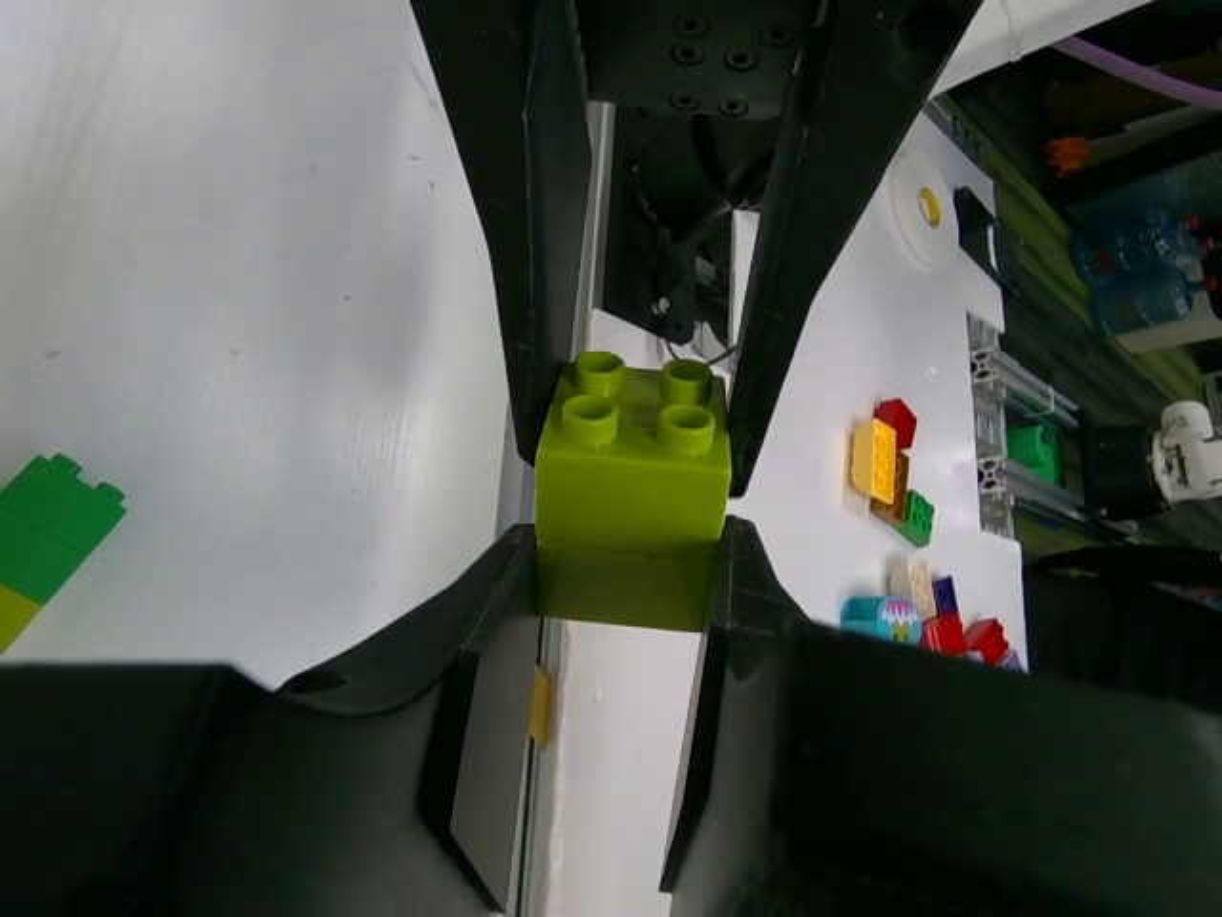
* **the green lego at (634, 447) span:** 2 inches
